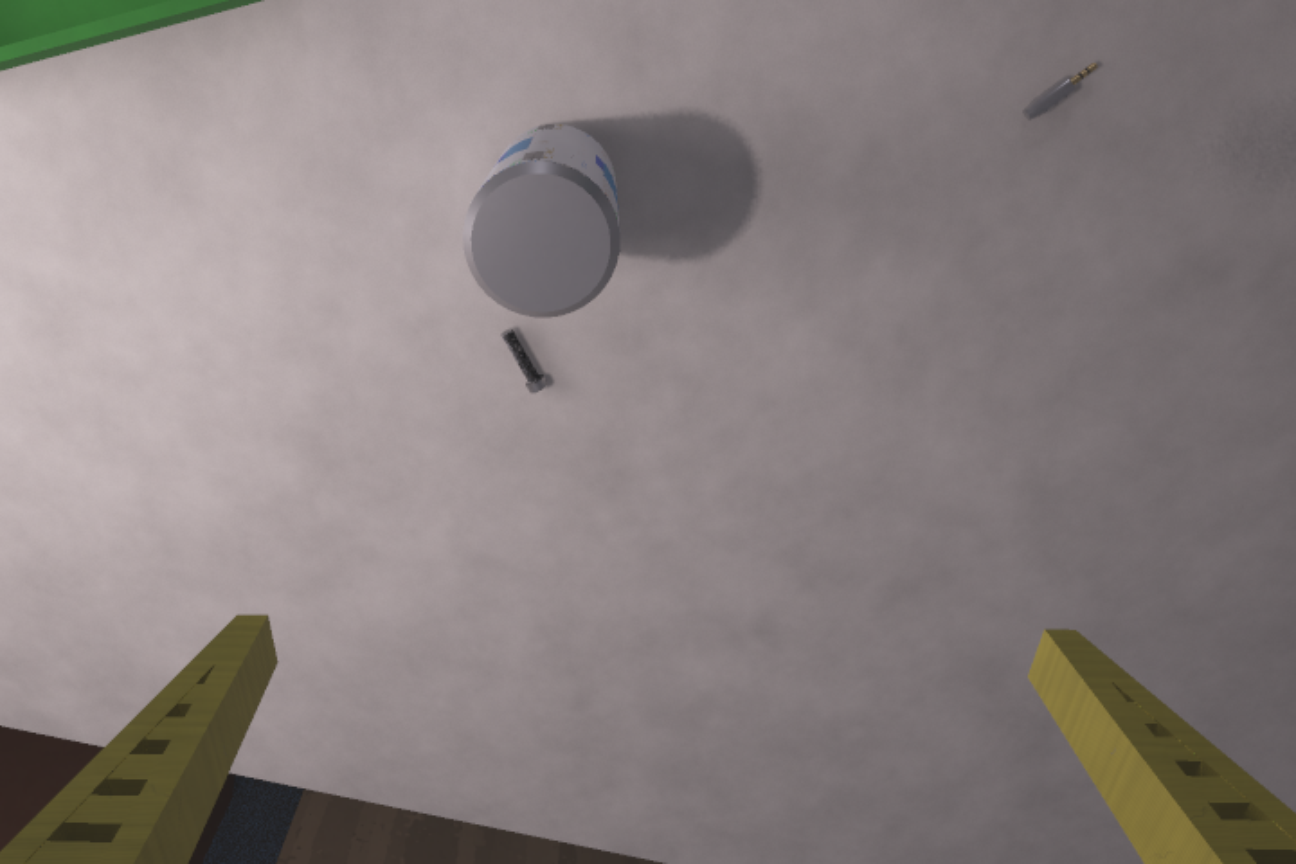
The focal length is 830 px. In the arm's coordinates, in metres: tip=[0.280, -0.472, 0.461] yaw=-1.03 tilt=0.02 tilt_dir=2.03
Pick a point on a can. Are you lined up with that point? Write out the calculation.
Can: at (546, 224)
Spot straight below the gripper: (614, 162)
Offset right in the image ≈ -0.029 m
Offset up in the image ≈ -0.004 m
Image right, in the arm's axes = (cos(yaw), sin(yaw)) = (cos(-1.03), sin(-1.03)) = (0.515, -0.857)
Image up, in the arm's axes = (-sin(yaw), cos(yaw)) = (0.857, 0.515)
Move = offset right · image right + offset up · image up = -0.029 · (0.515, -0.857) + (-0.004) · (0.857, 0.515) = (-0.018, 0.023) m
New position = tip + move = (0.280, -0.472) + (-0.018, 0.023) = (0.262, -0.449) m
Distance to move = √((-0.018)² + 0.023²) = 0.029 m
Lined up (within 0.02 m)? 0.029 ≥ 0.02, so no
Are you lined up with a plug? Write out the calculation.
Plug: at (1055, 94)
Spot straight below the gripper: (614, 162)
Offset right in the image ≈ 0.218 m
Offset up in the image ≈ 0.037 m
Image right, in the arm's axes = (cos(yaw), sin(yaw)) = (cos(-1.03), sin(-1.03)) = (0.515, -0.857)
Image up, in the arm's axes = (-sin(yaw), cos(yaw)) = (0.857, 0.515)
Move = offset right · image right + offset up · image up = 0.218 · (0.515, -0.857) + 0.037 · (0.857, 0.515) = (0.144, -0.168) m
New position = tip + move = (0.280, -0.472) + (0.144, -0.168) = (0.424, -0.640) m
Distance to move = √(0.144² + (-0.168)²) = 0.221 m
Lined up (within 0.02 m)? 0.221 ≥ 0.02, so no
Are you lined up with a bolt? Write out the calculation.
Bolt: at (524, 362)
Spot straight below the gripper: (614, 162)
Offset right in the image ≈ -0.050 m
Offset up in the image ≈ -0.112 m
Image right, in the arm's axes = (cos(yaw), sin(yaw)) = (cos(-1.03), sin(-1.03)) = (0.515, -0.857)
Image up, in the arm's axes = (-sin(yaw), cos(yaw)) = (0.857, 0.515)
Move = offset right · image right + offset up · image up = -0.050 · (0.515, -0.857) + (-0.112) · (0.857, 0.515) = (-0.122, -0.015) m
New position = tip + move = (0.280, -0.472) + (-0.122, -0.015) = (0.158, -0.487) m
Distance to move = √((-0.122)² + (-0.015)²) = 0.123 m
Lined up (within 0.02 m)? 0.123 ≥ 0.02, so no
